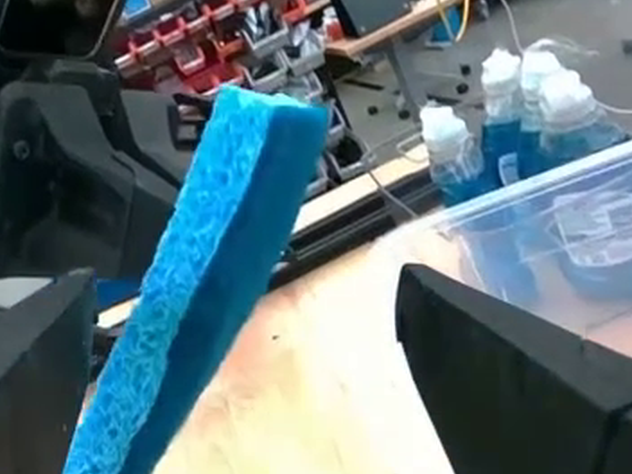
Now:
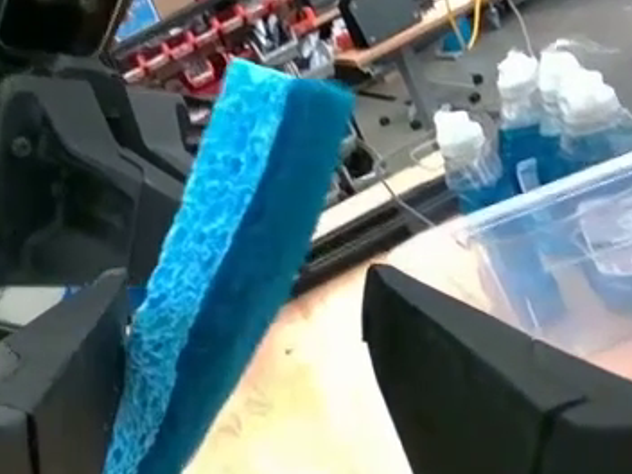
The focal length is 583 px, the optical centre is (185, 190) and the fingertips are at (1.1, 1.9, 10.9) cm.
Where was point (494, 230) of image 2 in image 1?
[475, 223]
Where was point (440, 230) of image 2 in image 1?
[424, 222]
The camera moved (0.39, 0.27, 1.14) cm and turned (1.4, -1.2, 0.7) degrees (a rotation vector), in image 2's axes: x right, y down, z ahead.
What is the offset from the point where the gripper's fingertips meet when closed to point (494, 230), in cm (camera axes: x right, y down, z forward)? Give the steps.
Match in image 1: (475, 223)
Lens distortion: small
Corrected for the turn = (475, 223) rotated by (-1.4, 1.2, -0.7) degrees = (491, 234)
Disparity in y = 234 - 230 = 4 px, too small to triangulate
Estimated depth ≈ 31.6 cm
Right of the camera ≈ 16.9 cm
Down from the camera ≈ 2.2 cm
From the fingertips = (right, down, depth) - fingertips = (16.9, 2.2, 31.6) - (1.1, 1.9, 10.9) = (15.8, 0.3, 20.7) cm
Between the fingers? no
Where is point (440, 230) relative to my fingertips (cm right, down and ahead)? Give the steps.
Match in image 1: (424, 222)
Lens distortion: small
Corrected for the turn = (424, 222) rotated by (-1.4, 1.2, -0.7) degrees = (439, 234)
Disparity in y = 234 - 230 = 4 px, too small to triangulate
Estimated depth ≈ 32.6 cm
Right of the camera ≈ 14.4 cm
Down from the camera ≈ 2.3 cm
From the fingertips = (right, down, depth) - fingertips = (14.4, 2.3, 32.6) - (1.1, 1.9, 10.9) = (13.3, 0.4, 21.7) cm
Between the fingers? no
